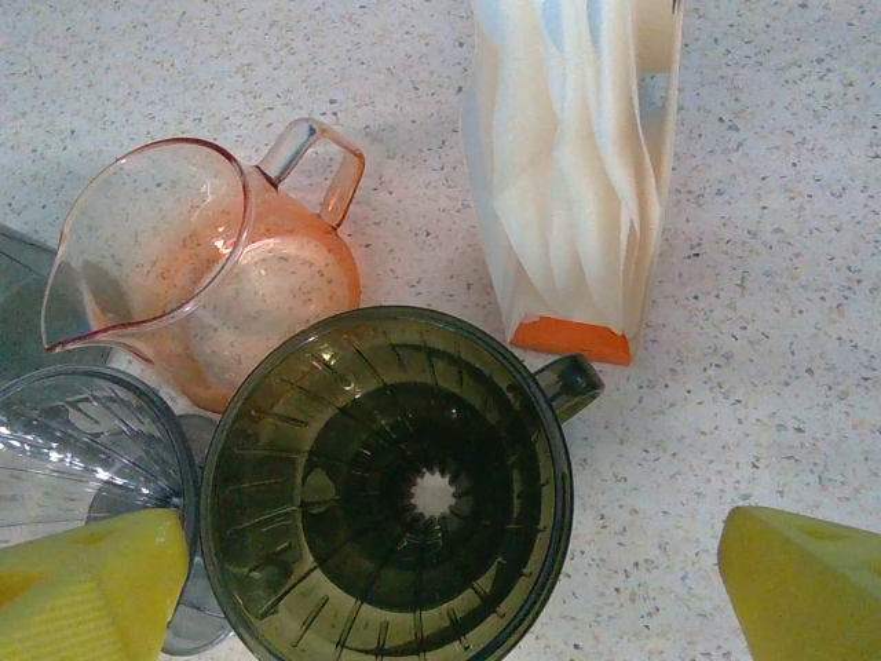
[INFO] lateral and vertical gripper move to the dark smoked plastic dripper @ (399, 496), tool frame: left by 19 mm, then down by 84 mm
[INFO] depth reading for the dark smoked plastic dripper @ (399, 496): 220 mm
